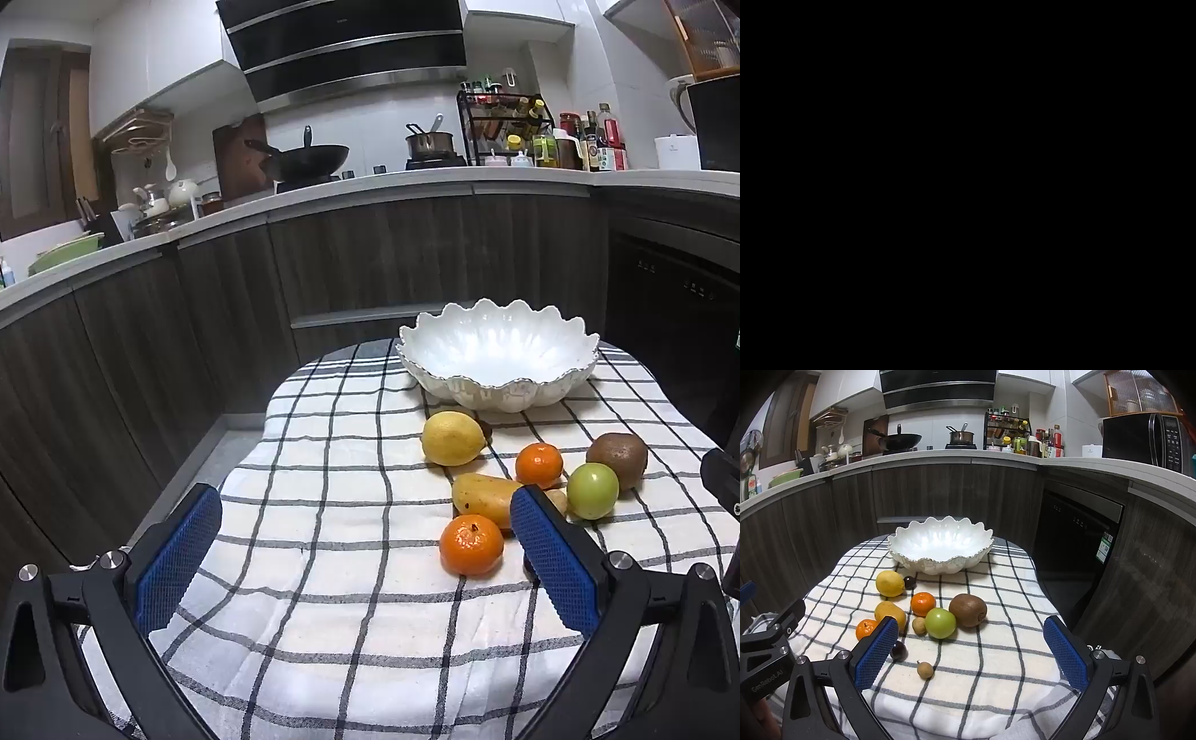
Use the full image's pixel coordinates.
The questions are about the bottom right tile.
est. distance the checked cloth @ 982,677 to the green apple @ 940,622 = 101mm
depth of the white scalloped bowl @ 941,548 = 532mm
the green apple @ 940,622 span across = 49mm
